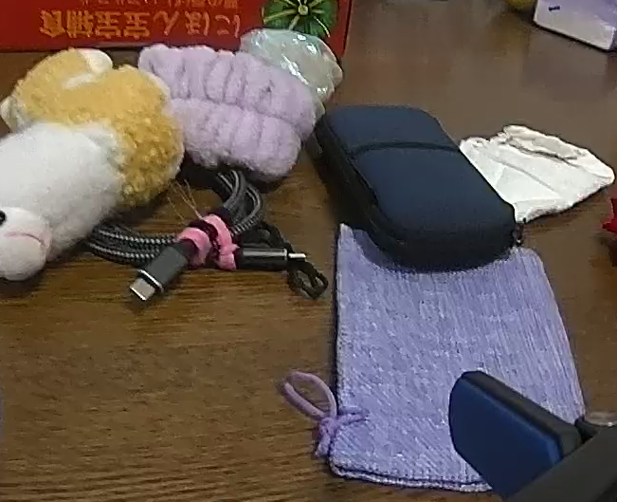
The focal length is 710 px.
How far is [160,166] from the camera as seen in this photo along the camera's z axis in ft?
0.972

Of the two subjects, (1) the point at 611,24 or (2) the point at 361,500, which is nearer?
(2) the point at 361,500

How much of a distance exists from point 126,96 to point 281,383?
134mm

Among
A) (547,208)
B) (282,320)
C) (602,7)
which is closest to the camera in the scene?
(282,320)

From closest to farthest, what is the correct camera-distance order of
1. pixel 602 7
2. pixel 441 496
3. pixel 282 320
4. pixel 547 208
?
pixel 441 496, pixel 282 320, pixel 547 208, pixel 602 7

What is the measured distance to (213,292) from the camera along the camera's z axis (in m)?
0.288

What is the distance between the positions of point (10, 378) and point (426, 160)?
0.218 metres

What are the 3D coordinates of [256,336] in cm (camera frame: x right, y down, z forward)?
(-2.0, 3.3, 26.9)

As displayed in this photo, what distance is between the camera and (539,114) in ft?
1.651

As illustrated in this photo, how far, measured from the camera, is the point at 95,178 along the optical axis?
272 millimetres

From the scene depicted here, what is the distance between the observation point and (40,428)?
215 millimetres

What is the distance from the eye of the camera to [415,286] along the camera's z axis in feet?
0.994

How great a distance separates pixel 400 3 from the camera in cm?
73.7

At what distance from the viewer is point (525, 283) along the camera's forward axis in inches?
12.14

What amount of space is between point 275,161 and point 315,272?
6.9 cm

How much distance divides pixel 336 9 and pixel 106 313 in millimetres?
341

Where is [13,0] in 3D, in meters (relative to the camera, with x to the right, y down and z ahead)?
(-0.219, -0.187, 0.474)

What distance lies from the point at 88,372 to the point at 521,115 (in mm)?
377

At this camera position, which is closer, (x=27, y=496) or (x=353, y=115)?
(x=27, y=496)

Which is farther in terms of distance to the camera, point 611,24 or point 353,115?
point 611,24

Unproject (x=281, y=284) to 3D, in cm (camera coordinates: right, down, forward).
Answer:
(-1.1, 1.4, 29.8)

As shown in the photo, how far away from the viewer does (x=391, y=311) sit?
28.5 cm

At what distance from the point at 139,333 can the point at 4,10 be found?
0.345 meters
